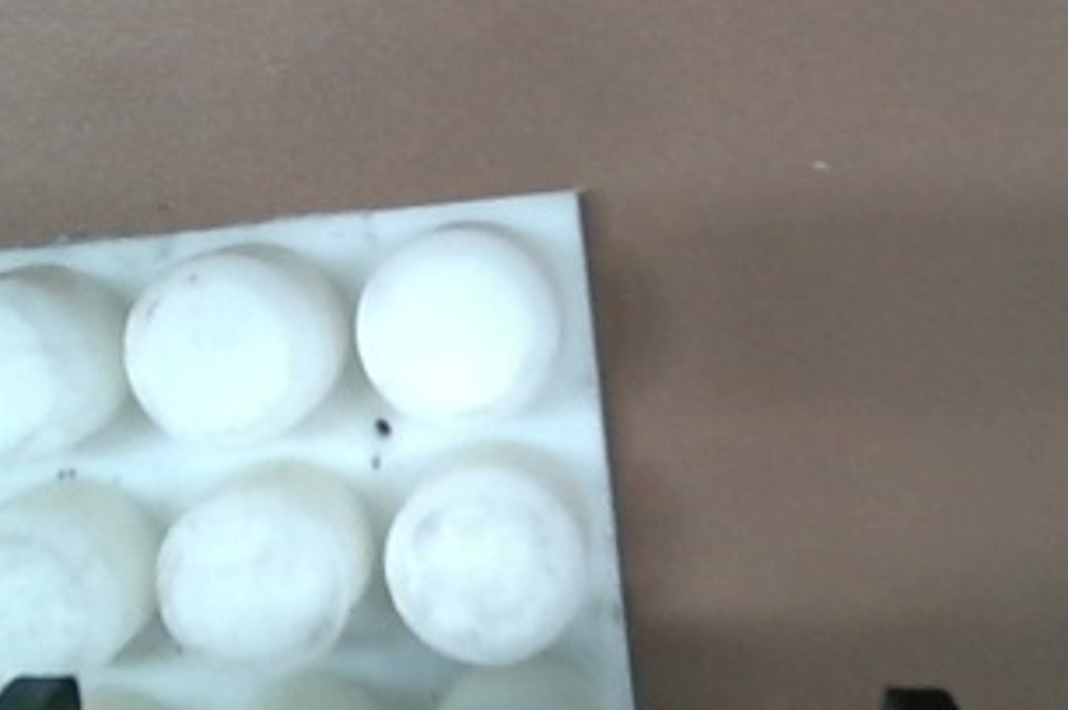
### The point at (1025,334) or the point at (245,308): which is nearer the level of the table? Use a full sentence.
The one that's lower is the point at (1025,334).

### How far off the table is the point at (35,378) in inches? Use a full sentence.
Measured up from the table, the point at (35,378) is at 0.8 inches.

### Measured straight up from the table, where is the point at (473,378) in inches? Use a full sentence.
Relative to the table, the height of the point at (473,378) is 0.8 inches.

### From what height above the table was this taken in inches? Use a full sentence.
The lens's height over the table is 7.7 inches.

